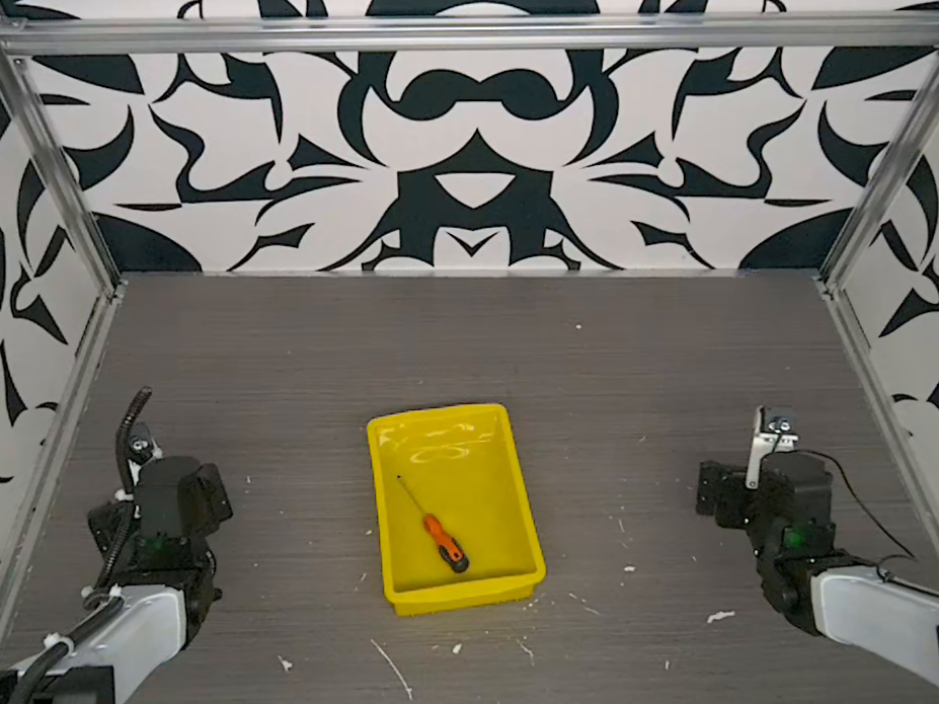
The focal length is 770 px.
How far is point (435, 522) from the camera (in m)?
0.95
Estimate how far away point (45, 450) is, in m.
1.09
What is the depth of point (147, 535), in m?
0.70
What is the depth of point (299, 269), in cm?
127.3
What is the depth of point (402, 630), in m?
0.88
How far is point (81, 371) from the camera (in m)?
1.19
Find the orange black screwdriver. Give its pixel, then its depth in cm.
(449, 552), 91.0 cm
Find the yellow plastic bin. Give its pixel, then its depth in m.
(459, 527), 0.946 m
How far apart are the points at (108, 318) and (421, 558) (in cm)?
66.9
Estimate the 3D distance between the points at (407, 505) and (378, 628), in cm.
15.6
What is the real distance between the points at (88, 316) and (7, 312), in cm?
23.6
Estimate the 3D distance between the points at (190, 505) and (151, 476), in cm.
4.5
